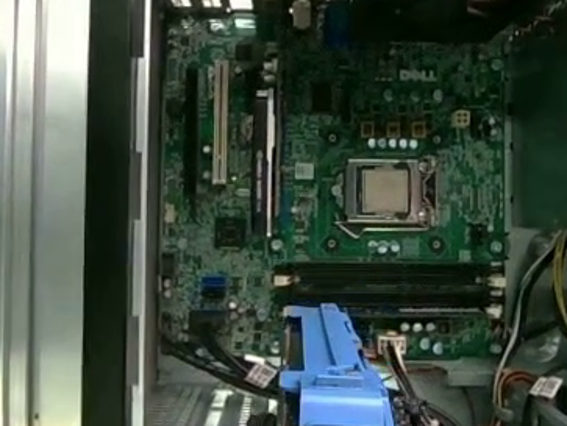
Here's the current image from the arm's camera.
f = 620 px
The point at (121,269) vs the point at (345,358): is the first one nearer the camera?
No
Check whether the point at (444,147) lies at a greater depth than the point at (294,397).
Yes
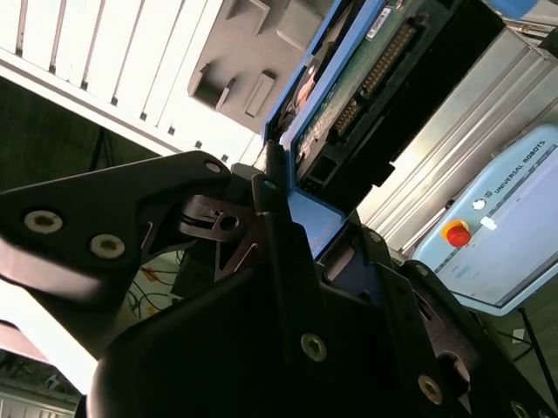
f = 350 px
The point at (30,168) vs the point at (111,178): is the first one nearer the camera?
No
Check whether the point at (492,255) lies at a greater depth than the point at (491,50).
Yes
